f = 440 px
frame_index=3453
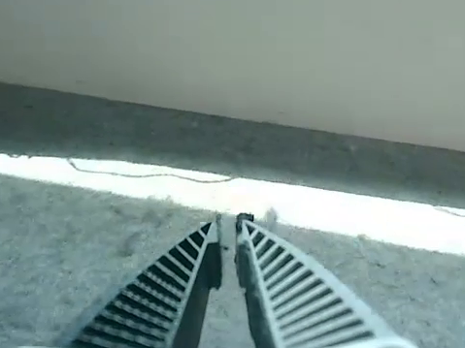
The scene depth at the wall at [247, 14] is 17.6 in.
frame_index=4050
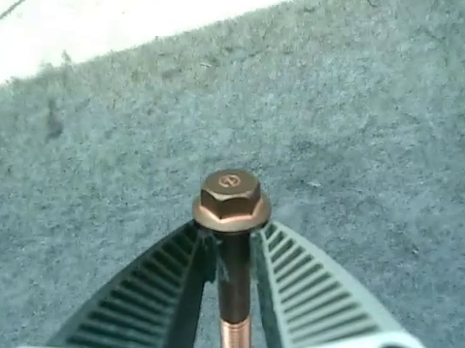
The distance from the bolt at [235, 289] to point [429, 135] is 8.1 in.
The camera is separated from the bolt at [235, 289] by 4.9 in.
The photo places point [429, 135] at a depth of 10.9 in.
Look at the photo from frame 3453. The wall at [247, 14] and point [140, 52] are 4.9 in apart.
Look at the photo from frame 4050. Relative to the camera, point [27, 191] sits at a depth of 12.0 in.
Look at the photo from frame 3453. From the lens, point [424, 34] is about 17.3 in away.
